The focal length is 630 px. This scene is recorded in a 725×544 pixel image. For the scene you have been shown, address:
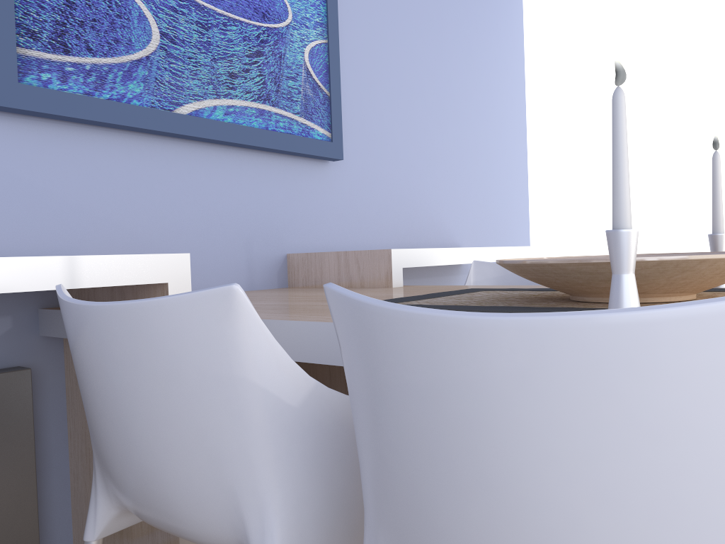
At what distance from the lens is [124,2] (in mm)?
1689

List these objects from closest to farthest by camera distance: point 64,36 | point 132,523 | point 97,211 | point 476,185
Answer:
point 132,523 < point 64,36 < point 97,211 < point 476,185

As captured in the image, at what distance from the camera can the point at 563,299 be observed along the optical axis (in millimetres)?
1244

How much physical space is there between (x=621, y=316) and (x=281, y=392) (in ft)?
1.57

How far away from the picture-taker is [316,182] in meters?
2.39

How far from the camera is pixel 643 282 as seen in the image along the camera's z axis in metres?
1.01

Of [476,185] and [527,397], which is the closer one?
[527,397]

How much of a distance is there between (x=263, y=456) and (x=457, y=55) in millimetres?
2902

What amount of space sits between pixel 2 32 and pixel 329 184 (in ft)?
4.09

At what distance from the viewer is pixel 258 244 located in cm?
215

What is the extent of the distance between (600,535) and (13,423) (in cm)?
139

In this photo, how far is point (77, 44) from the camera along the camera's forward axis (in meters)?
1.59

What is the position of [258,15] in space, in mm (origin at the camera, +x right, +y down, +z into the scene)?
(-345, -848, 2075)

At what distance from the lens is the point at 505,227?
3.70 meters

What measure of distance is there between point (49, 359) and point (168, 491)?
914 millimetres

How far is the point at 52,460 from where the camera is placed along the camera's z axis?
159 cm

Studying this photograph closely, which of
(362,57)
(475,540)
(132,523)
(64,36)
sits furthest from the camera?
(362,57)

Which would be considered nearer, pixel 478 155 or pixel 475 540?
pixel 475 540

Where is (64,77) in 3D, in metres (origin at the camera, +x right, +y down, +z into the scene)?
(-0.74, -0.48, 1.56)

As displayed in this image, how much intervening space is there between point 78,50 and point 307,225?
100 cm

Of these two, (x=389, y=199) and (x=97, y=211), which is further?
(x=389, y=199)

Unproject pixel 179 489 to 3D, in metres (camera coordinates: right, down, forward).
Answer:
(-0.24, 0.29, 0.83)

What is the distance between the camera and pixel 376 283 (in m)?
2.02
